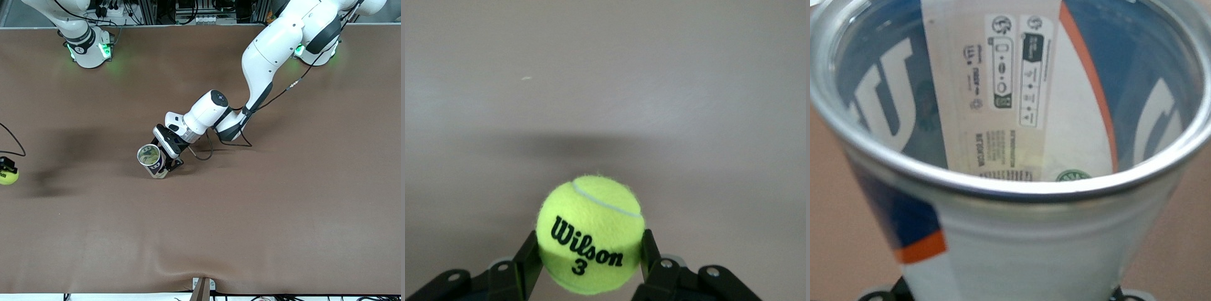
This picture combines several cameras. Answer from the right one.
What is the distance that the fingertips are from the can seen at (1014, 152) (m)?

Straight-line range from the fingertips to the can seen at (1014, 152): 0.060 m.

